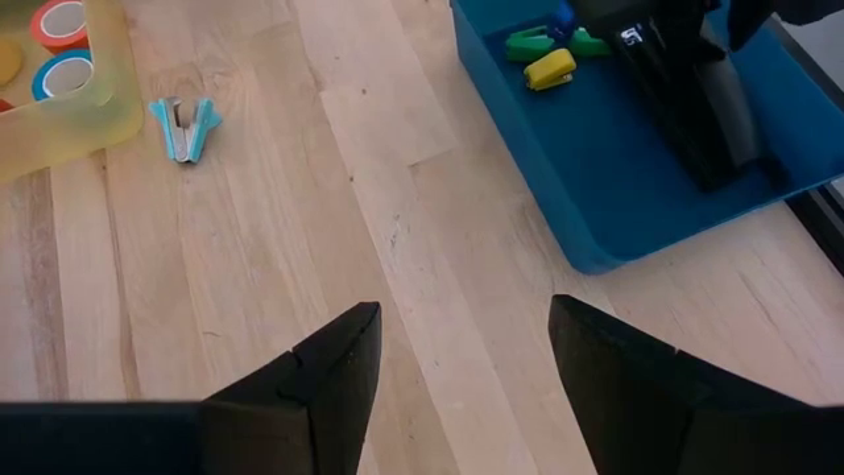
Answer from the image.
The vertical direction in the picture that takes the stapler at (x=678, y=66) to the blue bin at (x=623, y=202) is down.
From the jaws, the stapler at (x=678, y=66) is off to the right as seen in the photo.
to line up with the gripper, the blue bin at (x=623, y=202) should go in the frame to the left.
